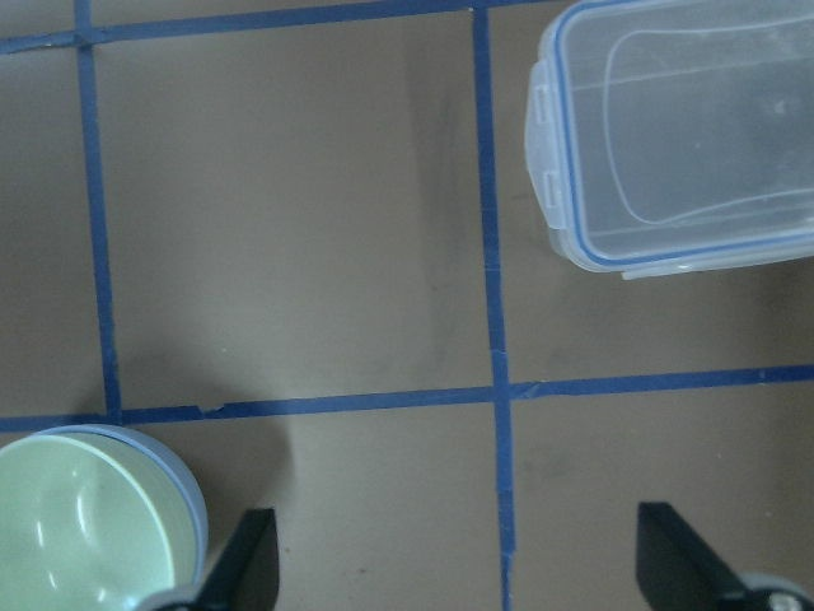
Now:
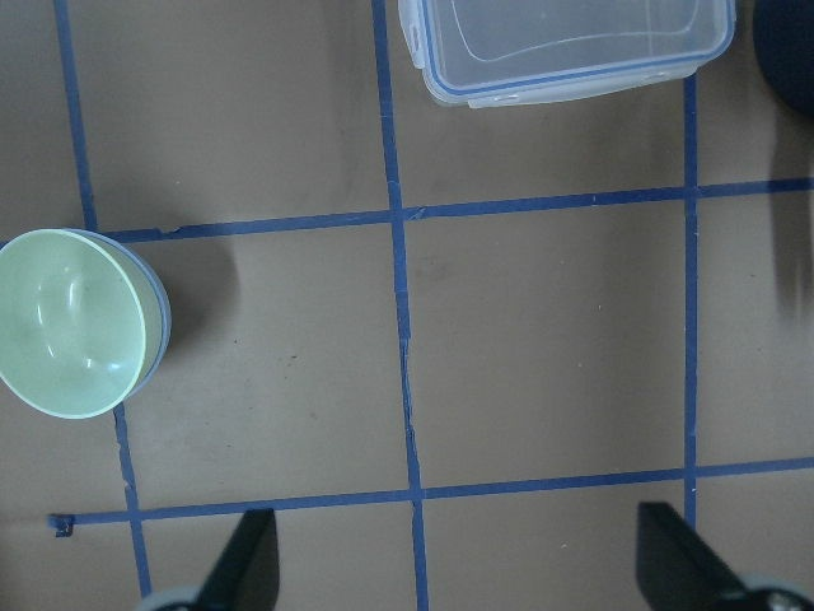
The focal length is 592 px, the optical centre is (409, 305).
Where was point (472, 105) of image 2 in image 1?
[627, 276]
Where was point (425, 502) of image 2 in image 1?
out of view
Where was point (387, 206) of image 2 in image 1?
[489, 382]
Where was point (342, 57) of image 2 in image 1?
[436, 197]
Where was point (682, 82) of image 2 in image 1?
out of view
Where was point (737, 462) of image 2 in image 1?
out of view
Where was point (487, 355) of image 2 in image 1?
[618, 576]
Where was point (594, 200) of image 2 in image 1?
[762, 377]
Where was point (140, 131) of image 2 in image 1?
[180, 285]
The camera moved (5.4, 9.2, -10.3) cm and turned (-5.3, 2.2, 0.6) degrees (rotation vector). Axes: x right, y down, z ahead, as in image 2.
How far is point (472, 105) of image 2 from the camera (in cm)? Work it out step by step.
In image 1: (627, 276)
Lens distortion: small
Without the rotation = (627, 276) rotated by (5.3, -2.2, -0.6) degrees = (603, 219)
Disparity in x = 603 - 472 = 131 px
Pixels from centre = 603 - 409 = 194 px
Depth = (focal length · move right - pixels from centre · move ahead) / disparity = (592 · 5.4 - 194 · (-10.3)) / 131 = (3196.8 - (-1998.2)) / 131 = 5195 / 131 = 39.7 cm
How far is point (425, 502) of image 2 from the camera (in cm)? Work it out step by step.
In image 1: out of view, so can't triangulate
Estimated depth ≈ 51.6 cm
